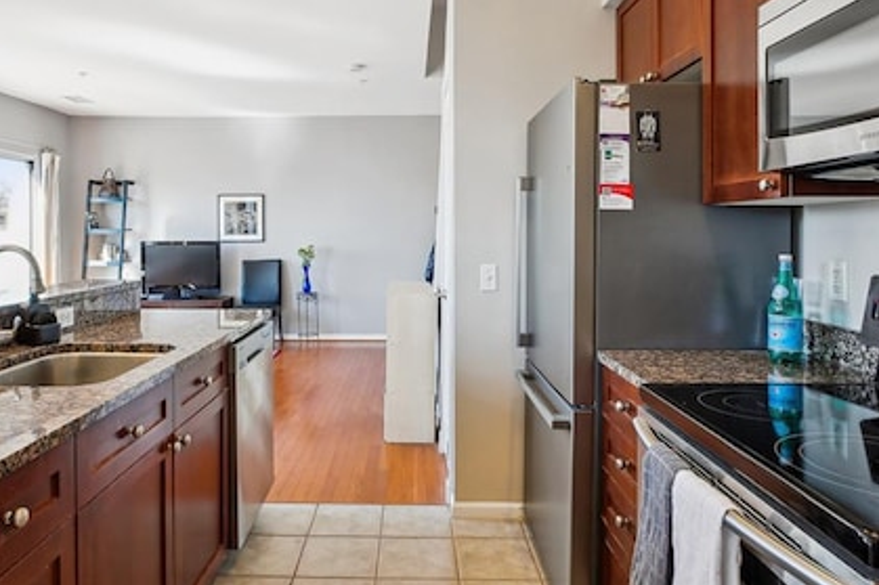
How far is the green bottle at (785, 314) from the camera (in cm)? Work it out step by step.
Opposite edges: (785, 253), (785, 362)
Actual size: about 31.3 cm
Size in pixels = 362 - 253 = 109 px
Focal length: about 600 px
Depth = focal length * actual size / size in pixels = 600 * 31.3 / 109 = 172.3 cm
